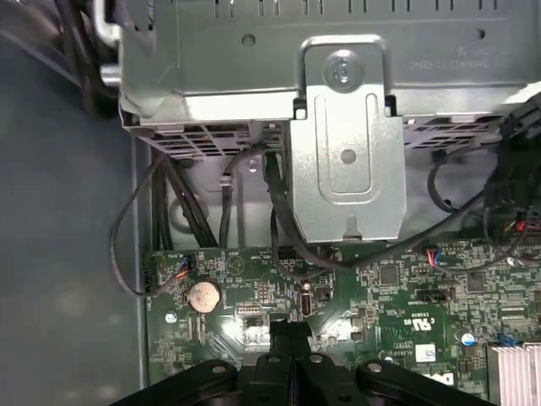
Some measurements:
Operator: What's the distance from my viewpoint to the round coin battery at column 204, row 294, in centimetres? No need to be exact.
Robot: ~22 centimetres
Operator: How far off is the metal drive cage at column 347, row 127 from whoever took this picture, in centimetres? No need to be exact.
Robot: ~14 centimetres
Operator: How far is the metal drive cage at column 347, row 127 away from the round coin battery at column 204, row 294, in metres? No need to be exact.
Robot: ~0.14 metres
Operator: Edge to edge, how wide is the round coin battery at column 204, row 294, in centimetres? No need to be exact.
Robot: ~2 centimetres
